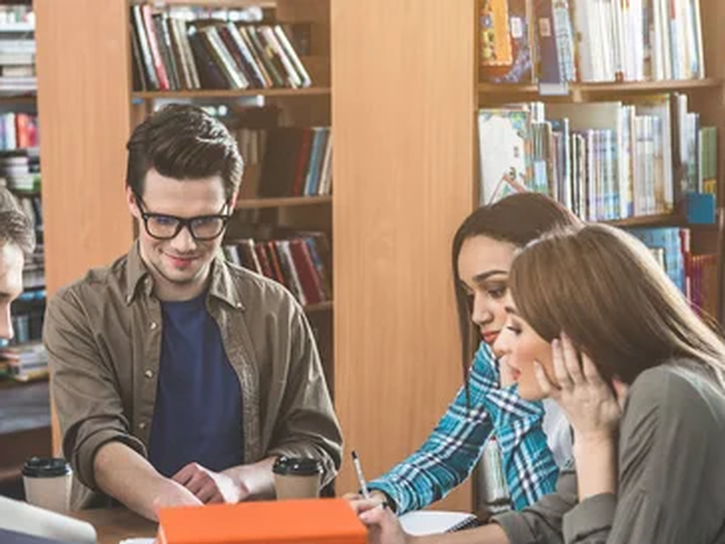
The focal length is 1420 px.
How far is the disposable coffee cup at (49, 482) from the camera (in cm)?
215.8
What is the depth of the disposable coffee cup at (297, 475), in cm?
208.6
